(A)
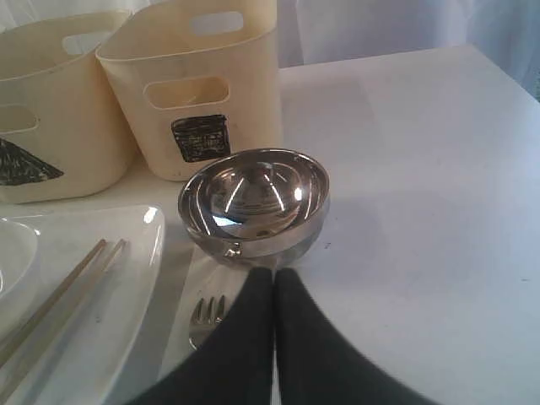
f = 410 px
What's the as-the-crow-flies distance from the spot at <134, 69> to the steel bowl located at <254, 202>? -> 6.3 in
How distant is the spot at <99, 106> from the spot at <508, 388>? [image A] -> 16.5 in
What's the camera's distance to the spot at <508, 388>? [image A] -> 10.0 in
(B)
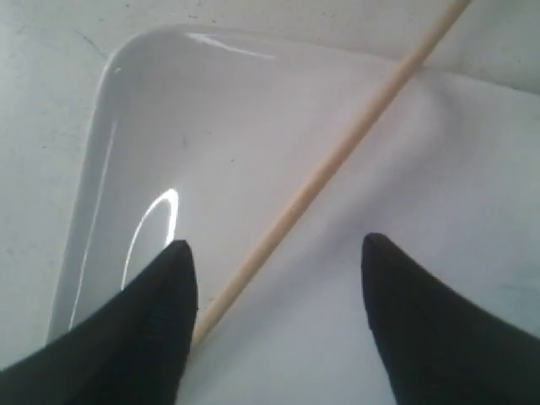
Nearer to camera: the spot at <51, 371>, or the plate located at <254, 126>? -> the spot at <51, 371>
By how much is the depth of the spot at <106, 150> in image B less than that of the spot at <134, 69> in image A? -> 6.1 in
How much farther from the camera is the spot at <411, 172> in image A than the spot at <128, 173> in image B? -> 8.9 in
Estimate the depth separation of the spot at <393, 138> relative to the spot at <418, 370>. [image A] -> 9.0 in
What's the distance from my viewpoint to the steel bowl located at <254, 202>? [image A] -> 14.5 in
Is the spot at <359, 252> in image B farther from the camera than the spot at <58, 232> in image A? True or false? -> false
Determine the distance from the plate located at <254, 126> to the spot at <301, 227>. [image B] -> 2.1 in
